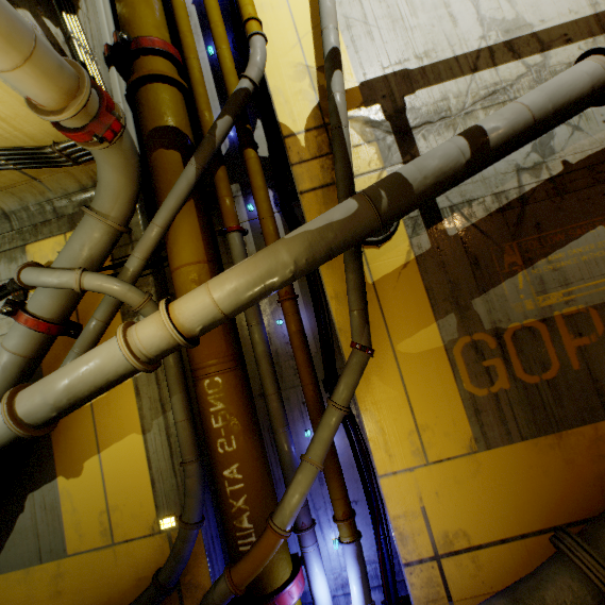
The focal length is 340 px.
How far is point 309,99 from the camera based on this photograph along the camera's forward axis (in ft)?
16.8

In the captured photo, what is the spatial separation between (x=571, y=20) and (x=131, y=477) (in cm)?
914

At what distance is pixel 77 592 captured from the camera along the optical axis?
474 centimetres

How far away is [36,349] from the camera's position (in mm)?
4548

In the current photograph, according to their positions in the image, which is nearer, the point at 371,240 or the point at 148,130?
the point at 371,240

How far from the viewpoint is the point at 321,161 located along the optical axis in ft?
16.4

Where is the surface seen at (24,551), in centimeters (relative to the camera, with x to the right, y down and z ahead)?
(-376, 337, 488)

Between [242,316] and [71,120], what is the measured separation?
3.12 meters

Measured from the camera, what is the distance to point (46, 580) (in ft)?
15.8

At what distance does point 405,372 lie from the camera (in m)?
4.54

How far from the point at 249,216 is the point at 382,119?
2512mm

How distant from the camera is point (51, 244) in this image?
5359 mm

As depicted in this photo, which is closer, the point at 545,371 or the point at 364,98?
the point at 545,371

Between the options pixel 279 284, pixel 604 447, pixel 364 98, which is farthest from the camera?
pixel 364 98

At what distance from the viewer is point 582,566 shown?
10.1ft

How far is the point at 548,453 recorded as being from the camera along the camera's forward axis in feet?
13.9

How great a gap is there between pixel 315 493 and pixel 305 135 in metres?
5.26

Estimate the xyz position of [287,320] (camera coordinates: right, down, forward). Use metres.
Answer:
(-0.20, 0.25, 4.86)

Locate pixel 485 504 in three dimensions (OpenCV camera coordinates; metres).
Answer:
(2.29, 2.51, 4.26)

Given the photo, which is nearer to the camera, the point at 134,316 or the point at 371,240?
the point at 371,240

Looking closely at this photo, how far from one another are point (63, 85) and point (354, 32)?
4277mm

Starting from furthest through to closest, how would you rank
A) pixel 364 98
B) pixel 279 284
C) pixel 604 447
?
pixel 364 98 → pixel 604 447 → pixel 279 284

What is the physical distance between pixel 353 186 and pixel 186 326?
2.75m
